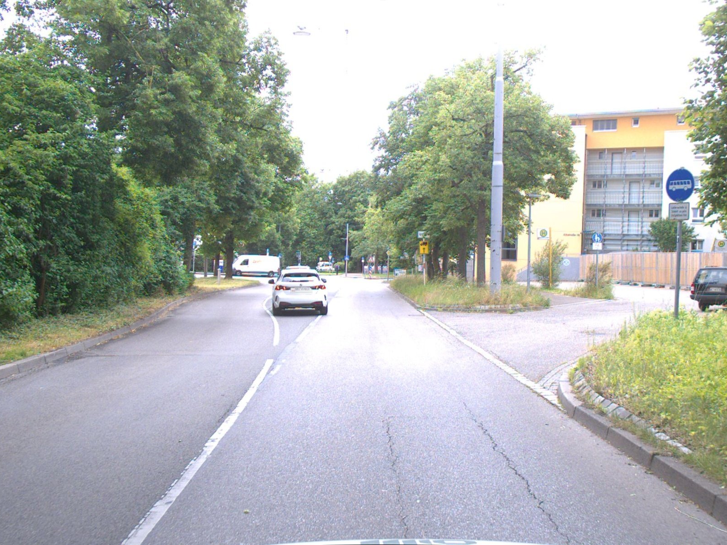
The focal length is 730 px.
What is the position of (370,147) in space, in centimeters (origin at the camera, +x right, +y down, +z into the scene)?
(38, -677, 4151)

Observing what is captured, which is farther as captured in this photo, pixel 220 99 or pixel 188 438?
pixel 220 99

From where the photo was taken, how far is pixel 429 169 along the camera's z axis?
1243 inches

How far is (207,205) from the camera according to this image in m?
35.6

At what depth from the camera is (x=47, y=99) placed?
50.9 ft

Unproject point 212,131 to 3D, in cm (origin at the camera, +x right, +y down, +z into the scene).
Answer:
(-383, -344, 1874)

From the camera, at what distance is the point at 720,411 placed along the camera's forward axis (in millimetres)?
6465

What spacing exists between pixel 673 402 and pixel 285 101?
18.8 meters

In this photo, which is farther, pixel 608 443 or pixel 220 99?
pixel 220 99

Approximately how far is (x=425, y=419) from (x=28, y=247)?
31.9 ft

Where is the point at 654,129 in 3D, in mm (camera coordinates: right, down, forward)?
(27009, -12606, 67275)

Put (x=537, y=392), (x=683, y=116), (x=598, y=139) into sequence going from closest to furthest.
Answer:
(x=683, y=116) < (x=537, y=392) < (x=598, y=139)

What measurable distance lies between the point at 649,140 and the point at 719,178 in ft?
217

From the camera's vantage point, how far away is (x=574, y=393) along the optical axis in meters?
8.39

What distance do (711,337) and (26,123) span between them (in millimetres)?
12918

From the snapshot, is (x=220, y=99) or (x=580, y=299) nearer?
(x=220, y=99)

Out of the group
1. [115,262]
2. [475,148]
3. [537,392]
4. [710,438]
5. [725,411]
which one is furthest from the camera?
[475,148]

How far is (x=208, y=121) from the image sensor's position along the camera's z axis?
18.5 m

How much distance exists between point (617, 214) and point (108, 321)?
6281cm

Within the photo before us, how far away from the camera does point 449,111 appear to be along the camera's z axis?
30006 millimetres

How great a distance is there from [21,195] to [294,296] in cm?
1063

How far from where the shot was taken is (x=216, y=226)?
147ft

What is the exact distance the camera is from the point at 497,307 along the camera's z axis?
2552 cm
